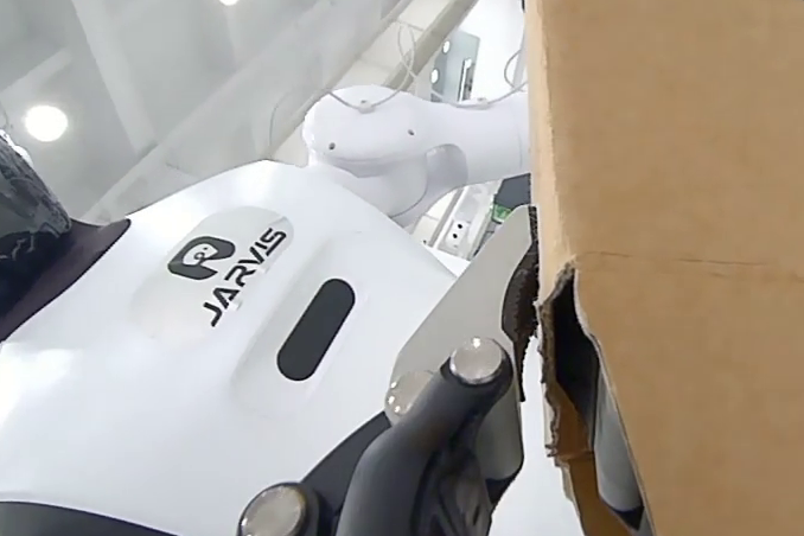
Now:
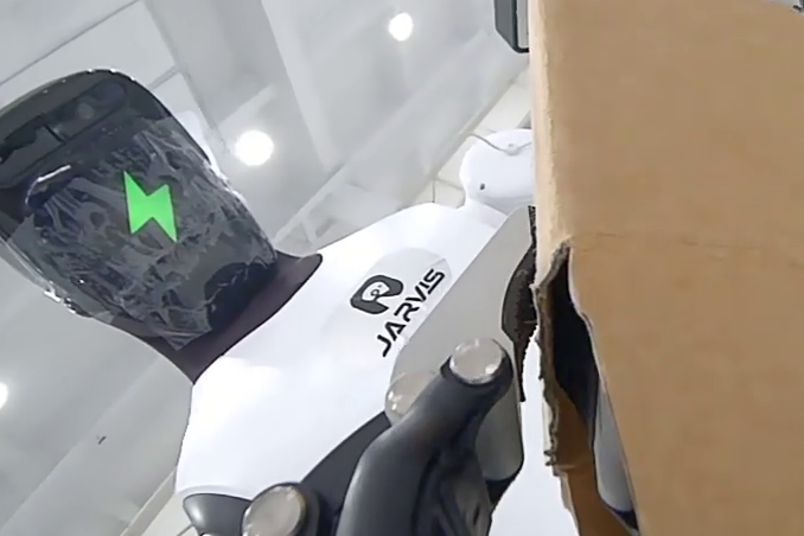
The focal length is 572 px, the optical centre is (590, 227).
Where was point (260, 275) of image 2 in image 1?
[50, 246]
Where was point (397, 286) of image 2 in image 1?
[227, 248]
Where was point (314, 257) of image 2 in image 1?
[120, 223]
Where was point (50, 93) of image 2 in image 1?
out of view
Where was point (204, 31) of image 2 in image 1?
out of view
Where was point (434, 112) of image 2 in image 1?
[268, 87]
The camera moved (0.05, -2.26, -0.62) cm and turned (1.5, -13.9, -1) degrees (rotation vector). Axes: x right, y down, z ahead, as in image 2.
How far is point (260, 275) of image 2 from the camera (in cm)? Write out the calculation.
Match in image 1: (50, 246)
Lens distortion: too large to triangulate
Depth by eye ≈ 47.9 cm
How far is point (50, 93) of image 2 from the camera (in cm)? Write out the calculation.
Match in image 1: out of view, so can't triangulate
Depth by eye ≈ 40.2 cm
